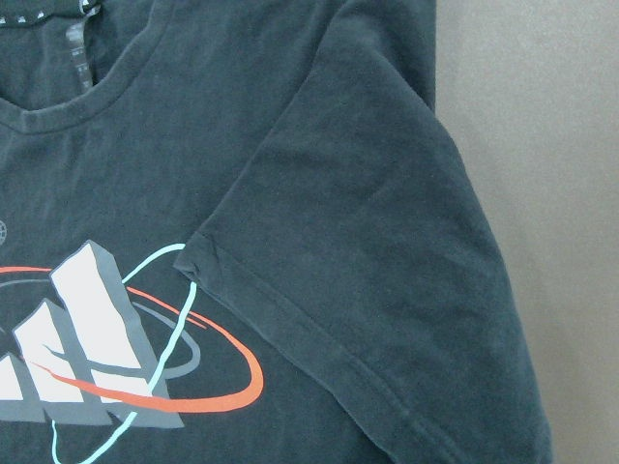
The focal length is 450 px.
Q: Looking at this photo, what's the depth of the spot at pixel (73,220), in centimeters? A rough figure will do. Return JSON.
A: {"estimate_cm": 29}
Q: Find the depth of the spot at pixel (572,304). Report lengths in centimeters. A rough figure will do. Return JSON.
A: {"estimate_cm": 20}
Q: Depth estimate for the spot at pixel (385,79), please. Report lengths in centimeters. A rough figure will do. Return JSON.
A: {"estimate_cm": 22}
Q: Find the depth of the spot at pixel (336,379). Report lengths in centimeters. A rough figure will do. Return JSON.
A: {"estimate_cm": 22}
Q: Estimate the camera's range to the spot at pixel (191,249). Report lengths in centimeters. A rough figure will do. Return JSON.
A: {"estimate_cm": 25}
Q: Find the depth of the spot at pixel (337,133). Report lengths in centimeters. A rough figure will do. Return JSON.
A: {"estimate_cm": 23}
